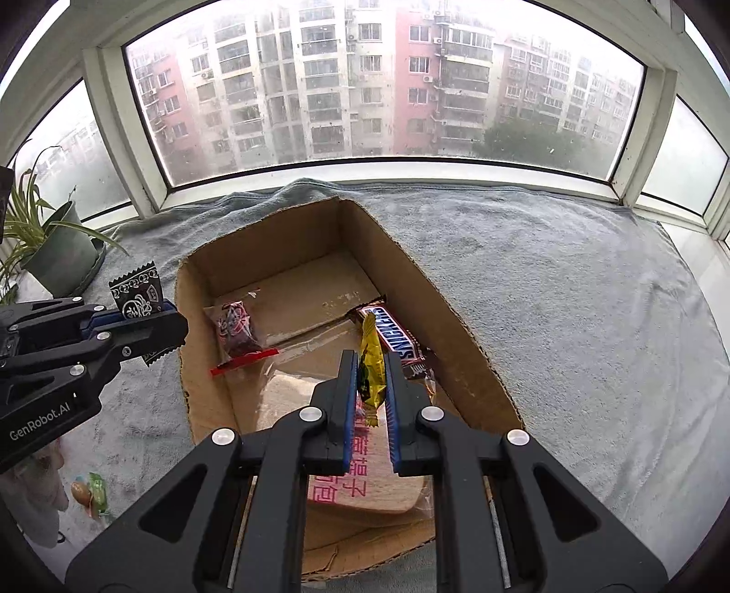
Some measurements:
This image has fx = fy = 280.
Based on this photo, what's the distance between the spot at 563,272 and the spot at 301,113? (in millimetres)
About 384 mm, straight-line.
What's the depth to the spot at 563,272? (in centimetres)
Around 26.5 cm.
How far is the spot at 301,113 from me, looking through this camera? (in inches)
12.5 in.
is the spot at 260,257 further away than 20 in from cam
No.
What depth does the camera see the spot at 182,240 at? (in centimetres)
Roughly 32.0 cm.
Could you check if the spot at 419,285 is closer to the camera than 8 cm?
No.
